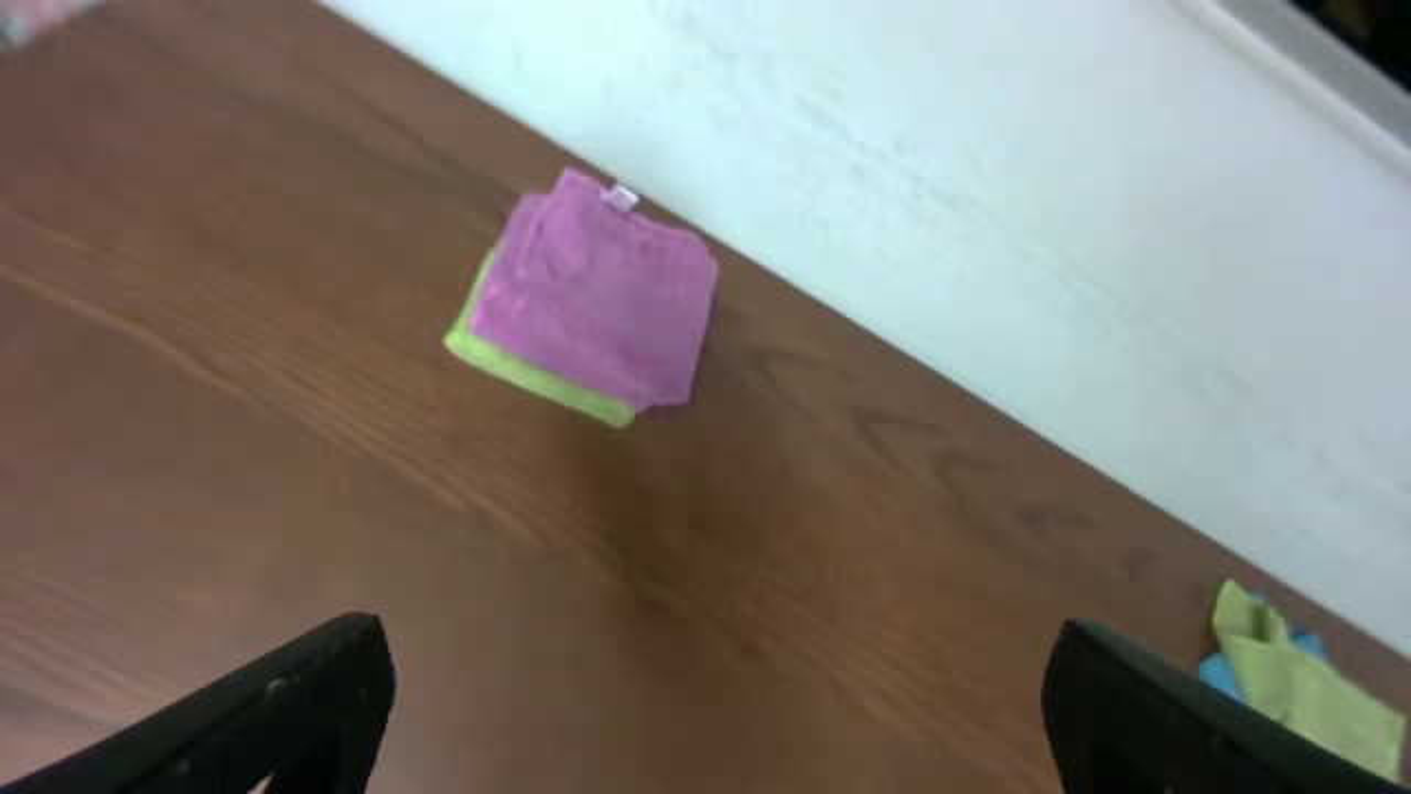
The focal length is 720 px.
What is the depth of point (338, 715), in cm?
8.3
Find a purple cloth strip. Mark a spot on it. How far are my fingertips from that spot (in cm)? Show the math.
Where the fingertips would meet: at (703, 651), depth ≈ 9.5 cm
Purple cloth strip: at (600, 283), depth ≈ 52.6 cm
Forward = object depth − fingertip depth = 52.6 − 9.5 = 43.1 cm
Right of the fingertips ≈ -8.0 cm
Down from the fingertips ≈ -11.8 cm
Distance = √(forward² + right² + down²) = √(43.1² + (-8.0)² + (-11.8)²) = 45.4 cm
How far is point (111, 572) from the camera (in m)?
0.403
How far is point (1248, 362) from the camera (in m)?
0.655
